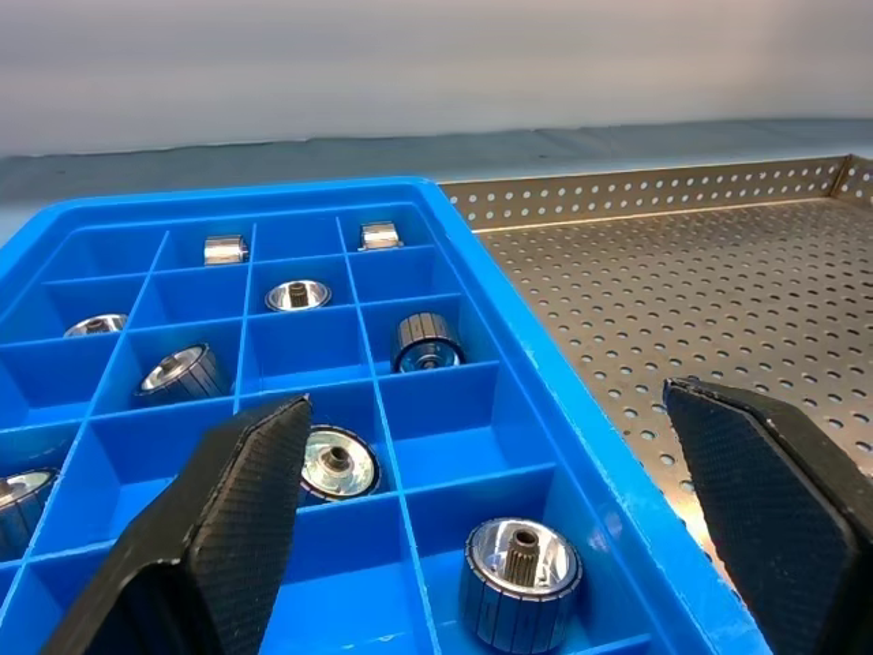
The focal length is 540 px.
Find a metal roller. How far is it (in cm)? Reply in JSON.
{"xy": [523, 569], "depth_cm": 16.4}
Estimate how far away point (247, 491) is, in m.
0.073
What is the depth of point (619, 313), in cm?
34.0
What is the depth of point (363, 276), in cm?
31.8
